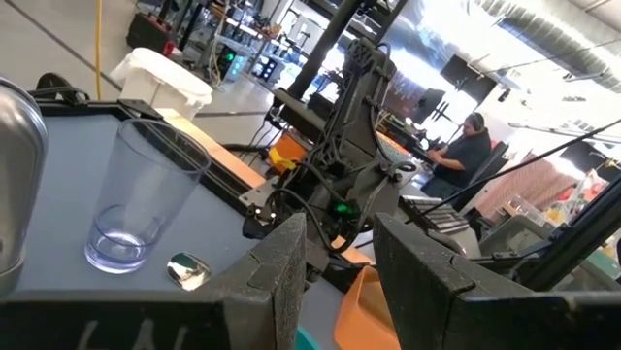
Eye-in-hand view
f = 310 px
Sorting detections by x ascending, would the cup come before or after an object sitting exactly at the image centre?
before
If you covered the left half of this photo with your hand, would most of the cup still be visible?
no
